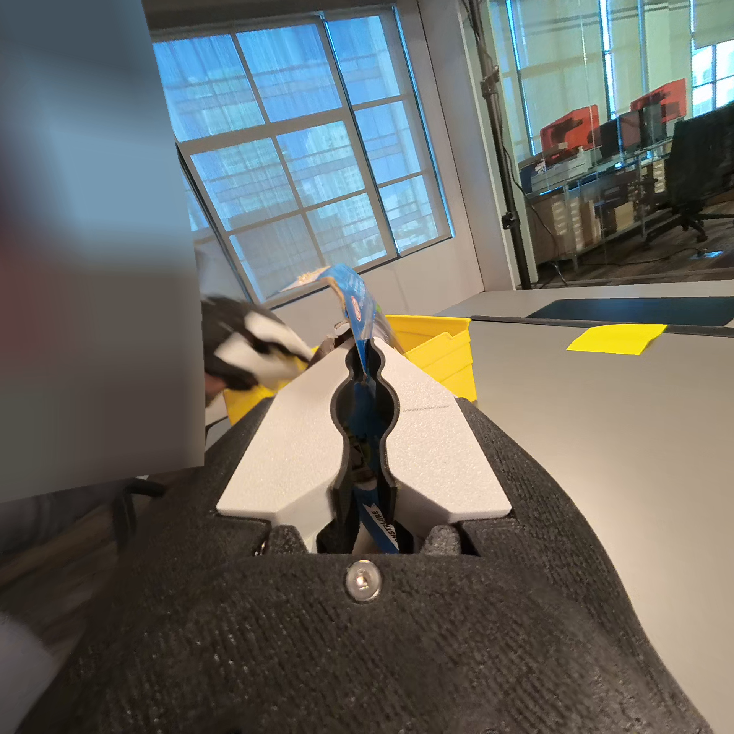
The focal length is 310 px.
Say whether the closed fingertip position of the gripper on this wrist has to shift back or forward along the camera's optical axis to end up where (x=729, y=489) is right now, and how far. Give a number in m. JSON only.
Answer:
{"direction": "forward", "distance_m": 0.035}

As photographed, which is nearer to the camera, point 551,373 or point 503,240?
point 551,373

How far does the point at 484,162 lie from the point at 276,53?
200.2cm

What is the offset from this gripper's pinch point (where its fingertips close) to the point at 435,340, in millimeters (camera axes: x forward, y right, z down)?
(169, 72, -14)

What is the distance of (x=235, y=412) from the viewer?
40.8cm

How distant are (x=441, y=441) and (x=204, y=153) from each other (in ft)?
10.563

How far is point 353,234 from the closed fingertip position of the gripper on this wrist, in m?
3.154

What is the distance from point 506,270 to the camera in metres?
3.236

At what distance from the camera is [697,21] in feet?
13.886

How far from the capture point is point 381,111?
294.1 centimetres

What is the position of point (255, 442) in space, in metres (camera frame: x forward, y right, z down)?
(0.081, -0.029, 0.020)

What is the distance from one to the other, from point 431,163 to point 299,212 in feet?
5.000

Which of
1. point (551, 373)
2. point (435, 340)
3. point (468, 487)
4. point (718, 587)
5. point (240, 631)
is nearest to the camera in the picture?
point (240, 631)

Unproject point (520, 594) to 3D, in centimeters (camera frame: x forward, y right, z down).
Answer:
(4.8, 2.4, 3.6)

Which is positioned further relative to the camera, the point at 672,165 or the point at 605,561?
the point at 672,165

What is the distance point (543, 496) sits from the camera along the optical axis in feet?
0.219

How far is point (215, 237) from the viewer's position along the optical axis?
256.7 centimetres

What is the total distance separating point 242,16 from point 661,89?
446.5 cm

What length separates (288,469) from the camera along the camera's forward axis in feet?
0.240

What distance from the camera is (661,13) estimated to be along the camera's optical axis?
13.126 ft

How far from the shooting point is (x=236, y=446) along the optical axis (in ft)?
0.261

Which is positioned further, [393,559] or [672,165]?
[672,165]

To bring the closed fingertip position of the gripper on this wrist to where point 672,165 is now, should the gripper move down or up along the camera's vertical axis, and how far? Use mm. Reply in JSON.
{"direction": "up", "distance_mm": 1664}

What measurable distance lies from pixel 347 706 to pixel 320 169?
3.367 m

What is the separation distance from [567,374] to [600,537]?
0.213 metres

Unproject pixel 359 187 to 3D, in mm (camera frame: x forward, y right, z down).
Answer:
(2982, -72, -1738)

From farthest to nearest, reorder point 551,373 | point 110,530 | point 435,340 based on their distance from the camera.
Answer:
point 110,530 > point 551,373 > point 435,340
